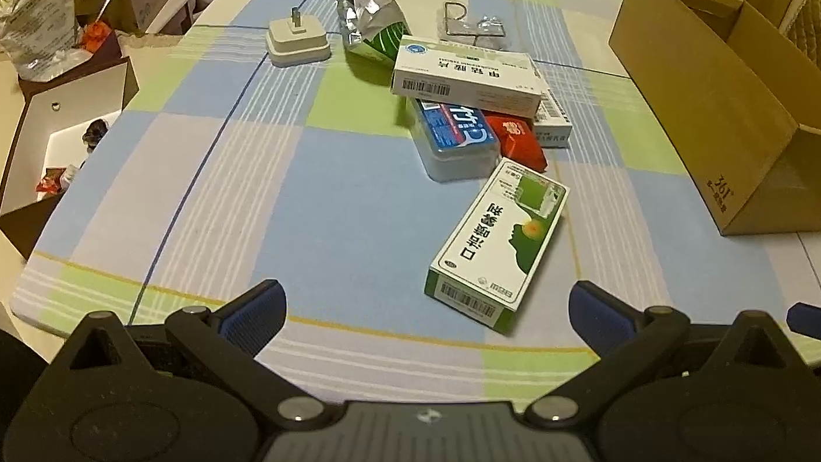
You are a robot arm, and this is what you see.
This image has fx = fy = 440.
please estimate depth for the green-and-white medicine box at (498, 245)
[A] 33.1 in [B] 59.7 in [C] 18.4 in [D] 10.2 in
[D]
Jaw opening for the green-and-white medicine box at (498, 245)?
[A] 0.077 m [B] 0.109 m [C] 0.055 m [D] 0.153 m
[C]
